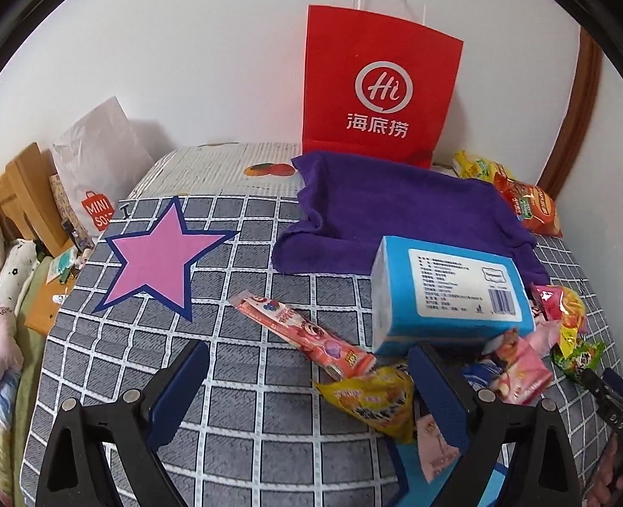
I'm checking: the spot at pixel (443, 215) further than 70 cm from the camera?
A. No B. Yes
A
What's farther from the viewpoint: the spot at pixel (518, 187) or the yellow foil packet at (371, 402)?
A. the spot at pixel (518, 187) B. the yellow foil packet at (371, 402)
A
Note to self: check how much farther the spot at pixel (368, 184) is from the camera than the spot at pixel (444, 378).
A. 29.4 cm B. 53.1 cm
A
